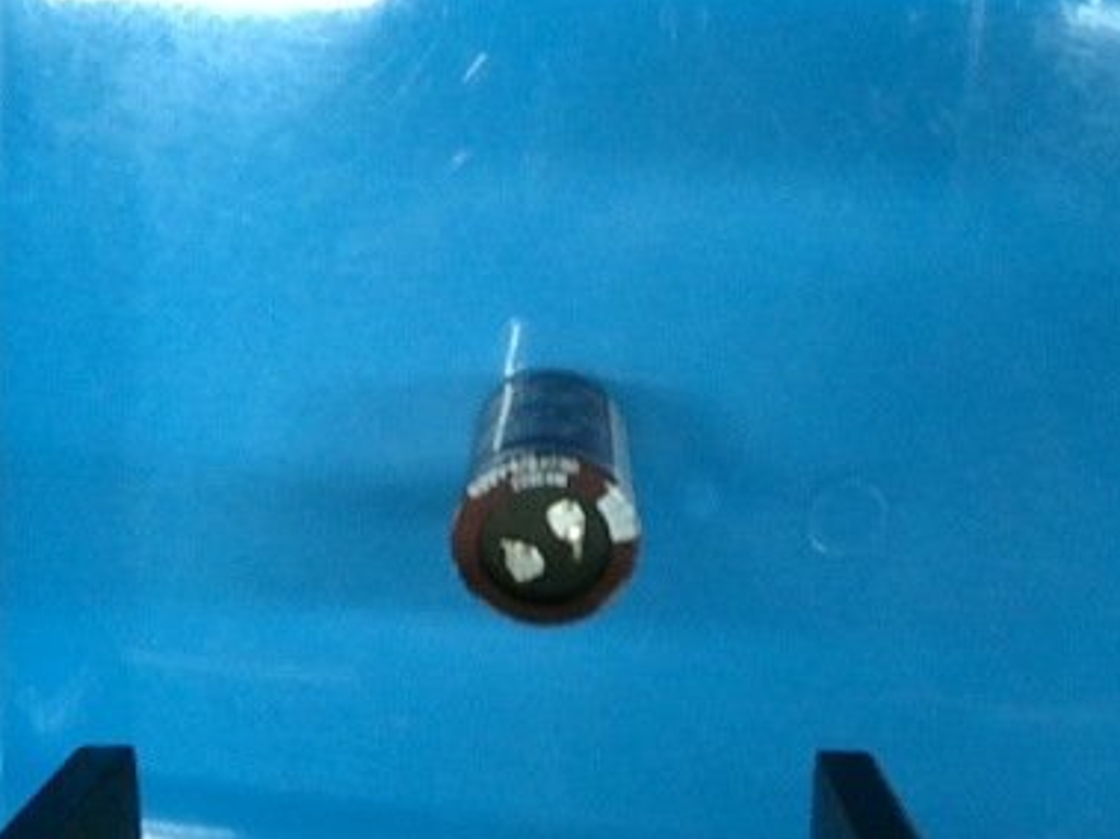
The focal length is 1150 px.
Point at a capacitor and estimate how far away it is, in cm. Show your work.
Location: (548, 530)
Endpoints: (467, 477), (637, 519)
Size in pixels = sqrt((637 - 467)^2 + (519 - 477)^2) = 175 px
Actual size ≈ 2.7 cm
Distance from the camera = focal length * actual size / size in pixels = 1150 * 2.7 / 175 = 17.7 cm
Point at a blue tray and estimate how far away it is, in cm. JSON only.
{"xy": [264, 57], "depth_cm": 20.4}
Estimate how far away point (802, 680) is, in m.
0.243
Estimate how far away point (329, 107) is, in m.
0.207
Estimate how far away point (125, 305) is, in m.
0.219
